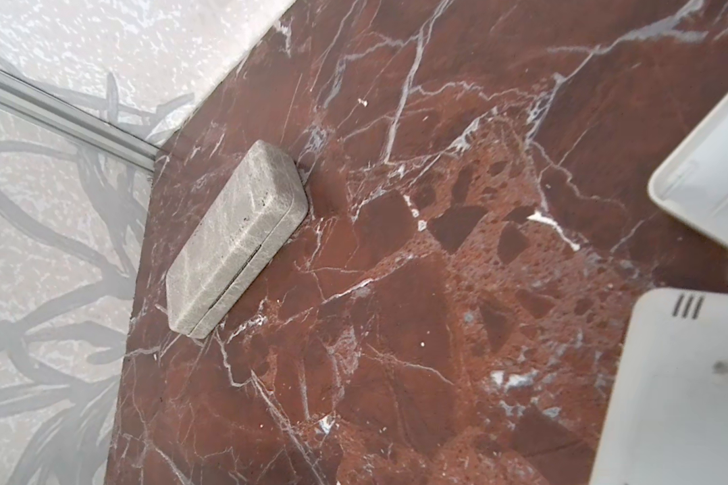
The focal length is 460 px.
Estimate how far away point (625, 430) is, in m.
0.15
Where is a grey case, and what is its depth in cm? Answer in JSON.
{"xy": [252, 218], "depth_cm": 32.7}
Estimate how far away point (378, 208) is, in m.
0.28
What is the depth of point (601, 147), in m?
0.19
